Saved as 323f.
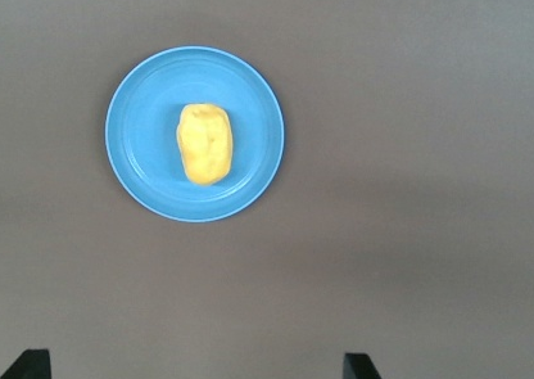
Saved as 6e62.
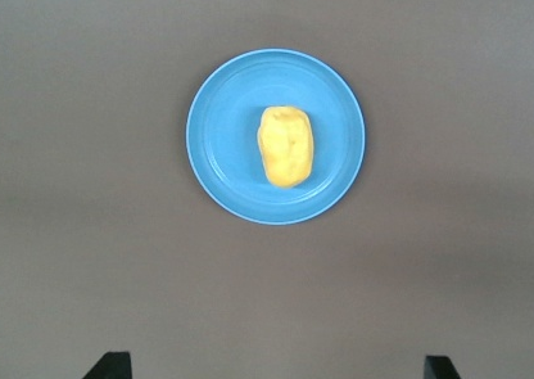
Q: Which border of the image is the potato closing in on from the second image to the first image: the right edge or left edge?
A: Left edge
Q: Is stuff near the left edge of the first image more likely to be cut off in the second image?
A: No
